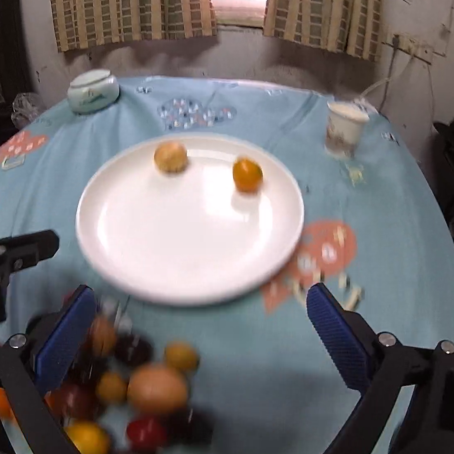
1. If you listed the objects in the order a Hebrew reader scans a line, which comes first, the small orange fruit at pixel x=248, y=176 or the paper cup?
the paper cup
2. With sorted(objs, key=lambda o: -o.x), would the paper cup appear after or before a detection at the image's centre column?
before
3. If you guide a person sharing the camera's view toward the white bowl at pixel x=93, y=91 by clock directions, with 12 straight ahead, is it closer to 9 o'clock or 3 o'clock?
9 o'clock
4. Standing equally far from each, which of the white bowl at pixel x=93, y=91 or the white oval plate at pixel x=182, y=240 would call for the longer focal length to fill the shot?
the white bowl
